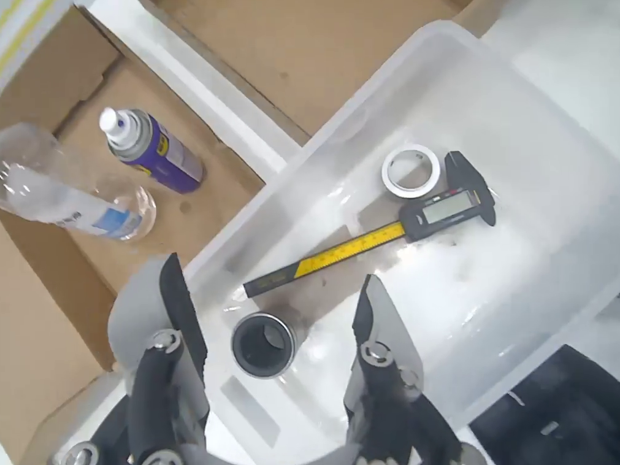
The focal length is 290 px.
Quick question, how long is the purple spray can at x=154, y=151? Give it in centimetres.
11.2
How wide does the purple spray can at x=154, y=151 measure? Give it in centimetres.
4.1
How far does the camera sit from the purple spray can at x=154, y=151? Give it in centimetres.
23.5
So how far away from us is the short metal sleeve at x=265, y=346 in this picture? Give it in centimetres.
24.4
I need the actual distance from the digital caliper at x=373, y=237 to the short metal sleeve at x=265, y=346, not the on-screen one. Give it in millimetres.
137
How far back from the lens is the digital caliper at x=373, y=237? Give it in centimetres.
26.6
